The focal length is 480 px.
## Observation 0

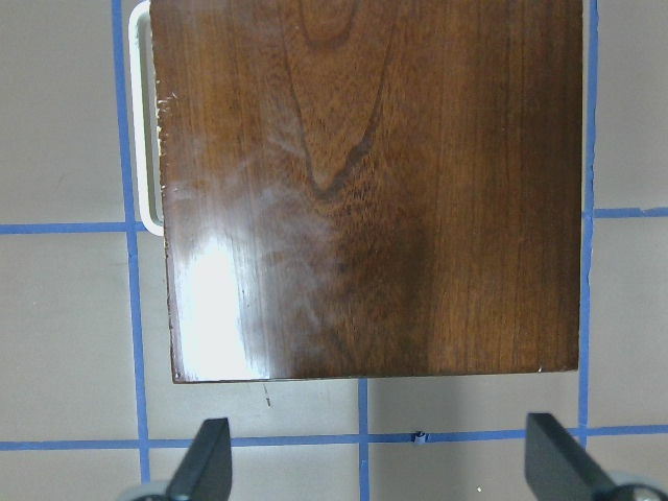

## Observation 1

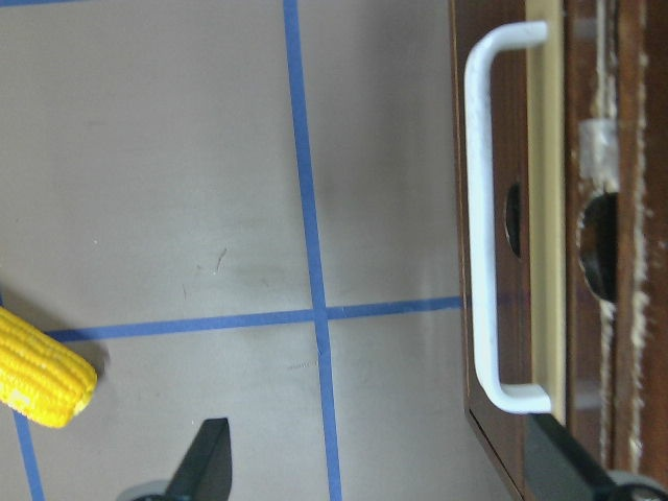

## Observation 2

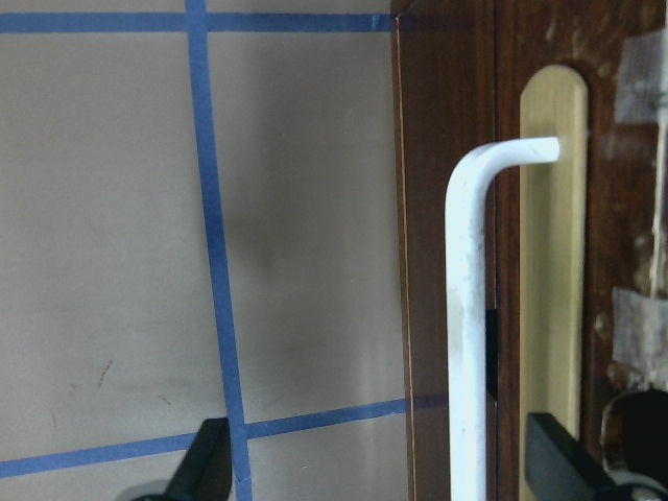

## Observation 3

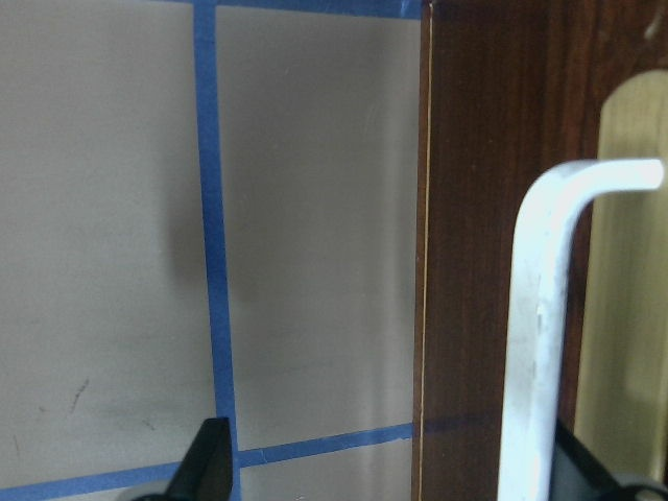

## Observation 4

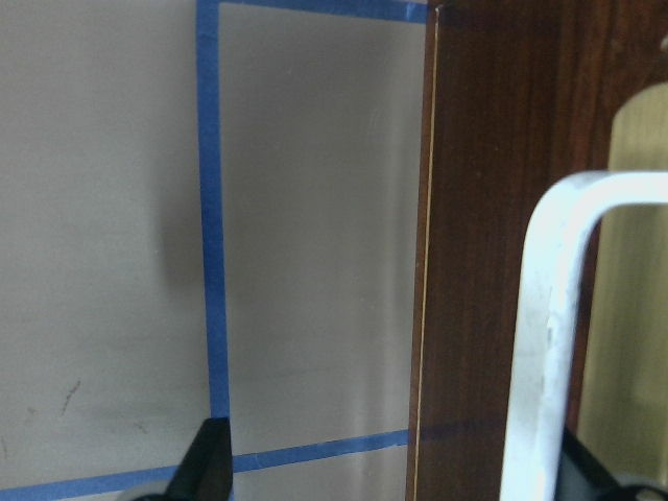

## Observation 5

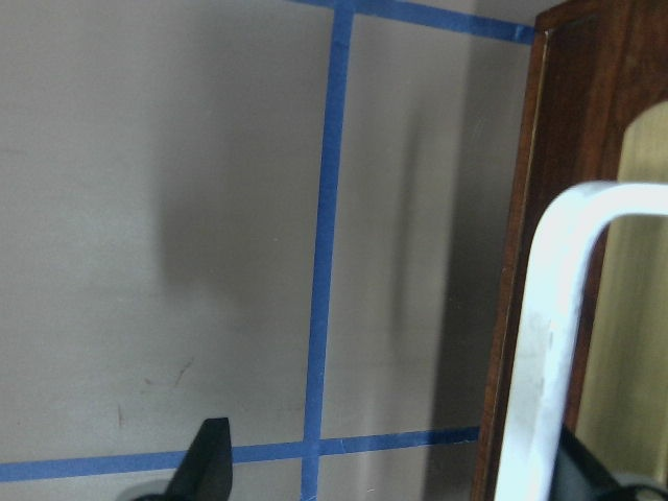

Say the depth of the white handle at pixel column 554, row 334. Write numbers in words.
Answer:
Thirteen centimetres.
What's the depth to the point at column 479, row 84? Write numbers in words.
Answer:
Twenty-seven centimetres.
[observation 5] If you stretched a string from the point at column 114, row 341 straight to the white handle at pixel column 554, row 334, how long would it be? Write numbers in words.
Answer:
Twenty centimetres.
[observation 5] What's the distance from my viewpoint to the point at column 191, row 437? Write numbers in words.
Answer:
Twenty-six centimetres.
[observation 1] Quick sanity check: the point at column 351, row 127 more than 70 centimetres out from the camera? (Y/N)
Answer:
N.
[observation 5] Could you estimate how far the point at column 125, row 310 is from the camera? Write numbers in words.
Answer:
Twenty-four centimetres.
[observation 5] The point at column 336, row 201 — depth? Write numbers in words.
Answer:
Twenty-six centimetres.
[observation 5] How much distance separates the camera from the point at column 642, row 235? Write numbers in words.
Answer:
Sixteen centimetres.
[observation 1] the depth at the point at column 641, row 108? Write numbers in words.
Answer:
Fifteen centimetres.
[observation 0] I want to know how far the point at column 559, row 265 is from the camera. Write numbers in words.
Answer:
Thirty-one centimetres.
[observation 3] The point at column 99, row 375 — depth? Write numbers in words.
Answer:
Twenty-four centimetres.
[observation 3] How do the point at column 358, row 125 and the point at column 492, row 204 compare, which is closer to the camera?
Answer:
The point at column 492, row 204.
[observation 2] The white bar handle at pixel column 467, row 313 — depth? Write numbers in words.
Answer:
Fourteen centimetres.
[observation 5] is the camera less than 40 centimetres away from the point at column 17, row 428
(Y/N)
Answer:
Y.
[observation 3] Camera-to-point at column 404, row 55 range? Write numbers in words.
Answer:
Twenty-five centimetres.
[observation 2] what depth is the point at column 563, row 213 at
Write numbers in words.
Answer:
Fourteen centimetres.
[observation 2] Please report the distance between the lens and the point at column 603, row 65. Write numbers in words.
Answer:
Thirteen centimetres.
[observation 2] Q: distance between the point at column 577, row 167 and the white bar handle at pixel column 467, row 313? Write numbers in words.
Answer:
Five centimetres.
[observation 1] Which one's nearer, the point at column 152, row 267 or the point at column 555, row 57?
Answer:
The point at column 555, row 57.
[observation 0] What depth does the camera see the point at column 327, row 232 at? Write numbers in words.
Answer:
Thirty-one centimetres.
